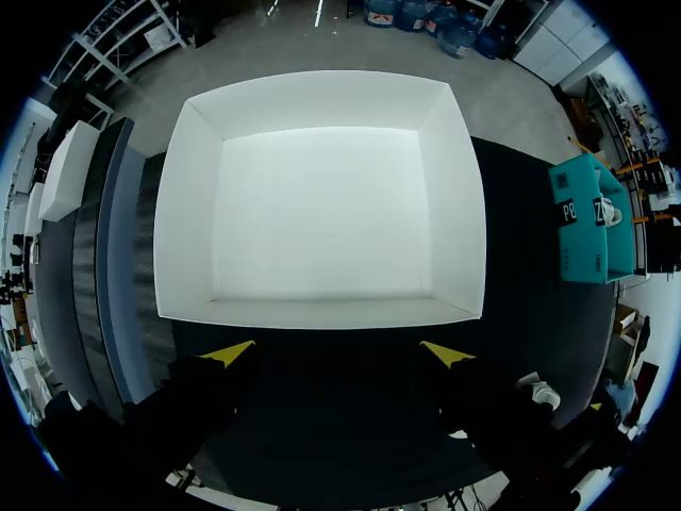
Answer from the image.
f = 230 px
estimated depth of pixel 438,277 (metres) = 0.324
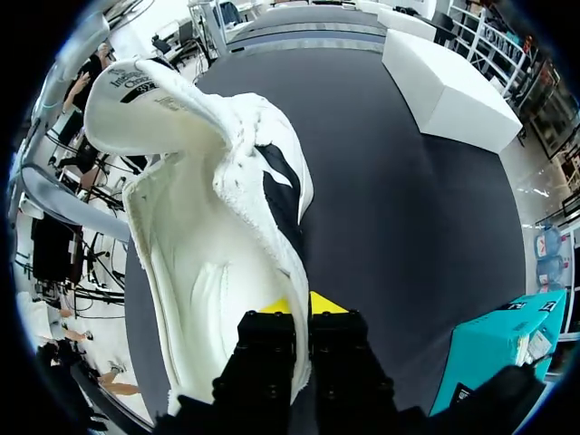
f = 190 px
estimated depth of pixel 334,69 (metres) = 0.422
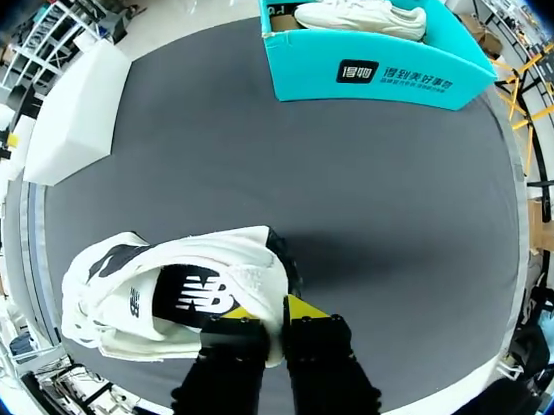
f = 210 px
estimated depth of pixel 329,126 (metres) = 0.320
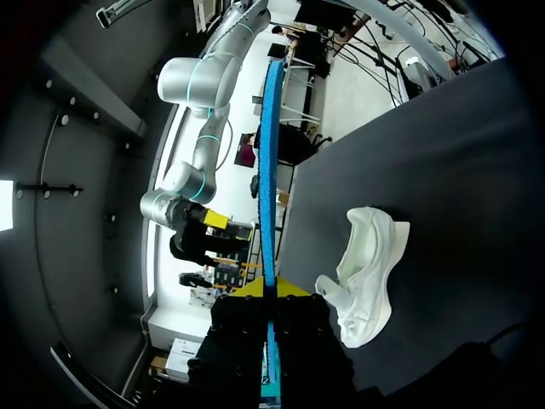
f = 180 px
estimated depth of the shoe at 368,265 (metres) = 0.249
